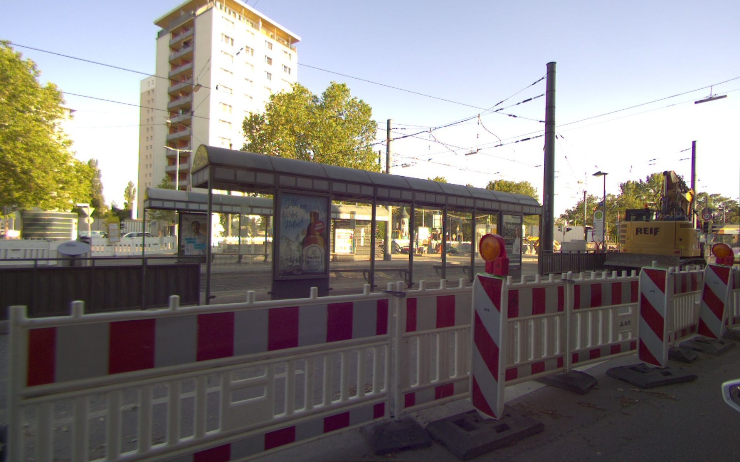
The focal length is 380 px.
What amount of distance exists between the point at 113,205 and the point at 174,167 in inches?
652

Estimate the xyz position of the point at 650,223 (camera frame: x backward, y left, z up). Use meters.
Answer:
(-15.56, -11.36, 0.43)

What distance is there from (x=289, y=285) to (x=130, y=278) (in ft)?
9.67

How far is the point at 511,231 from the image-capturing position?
13230 millimetres

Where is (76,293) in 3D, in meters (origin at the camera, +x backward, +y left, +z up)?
(-6.03, 4.72, -0.91)

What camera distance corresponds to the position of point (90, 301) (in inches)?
242

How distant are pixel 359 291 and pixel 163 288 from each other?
167 inches

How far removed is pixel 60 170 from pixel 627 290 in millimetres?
44162

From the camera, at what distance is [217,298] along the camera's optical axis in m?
7.81

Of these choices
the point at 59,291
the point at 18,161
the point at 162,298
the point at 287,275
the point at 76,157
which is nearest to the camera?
the point at 59,291

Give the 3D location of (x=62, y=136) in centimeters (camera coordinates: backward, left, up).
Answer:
(-3795, 3106, 934)

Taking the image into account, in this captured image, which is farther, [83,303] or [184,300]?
[184,300]

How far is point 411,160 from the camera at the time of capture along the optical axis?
77.3ft

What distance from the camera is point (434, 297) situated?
8987 mm

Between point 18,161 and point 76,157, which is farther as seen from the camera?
point 76,157

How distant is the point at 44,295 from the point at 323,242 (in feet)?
16.2

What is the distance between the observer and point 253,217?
18444 mm

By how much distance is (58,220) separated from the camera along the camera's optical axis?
96.7 ft

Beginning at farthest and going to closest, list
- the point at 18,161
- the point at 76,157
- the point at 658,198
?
the point at 76,157 > the point at 18,161 > the point at 658,198

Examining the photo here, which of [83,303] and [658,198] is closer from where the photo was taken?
[83,303]

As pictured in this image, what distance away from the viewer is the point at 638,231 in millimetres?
15893

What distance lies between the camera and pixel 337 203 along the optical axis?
19952 millimetres

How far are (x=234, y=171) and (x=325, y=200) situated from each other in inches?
82.0
